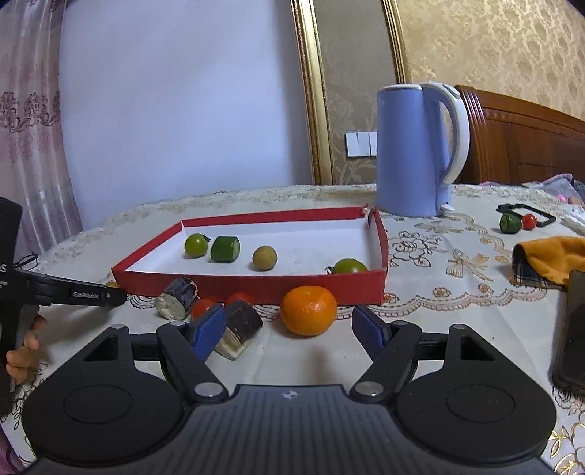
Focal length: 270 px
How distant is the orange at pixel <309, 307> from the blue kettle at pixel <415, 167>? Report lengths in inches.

13.1 inches

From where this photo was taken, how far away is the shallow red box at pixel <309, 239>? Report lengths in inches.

15.0 inches

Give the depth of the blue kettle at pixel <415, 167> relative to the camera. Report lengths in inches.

16.0 inches

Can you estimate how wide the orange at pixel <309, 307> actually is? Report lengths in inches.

1.7 inches

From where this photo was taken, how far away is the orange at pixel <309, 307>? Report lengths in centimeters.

19.9 centimeters

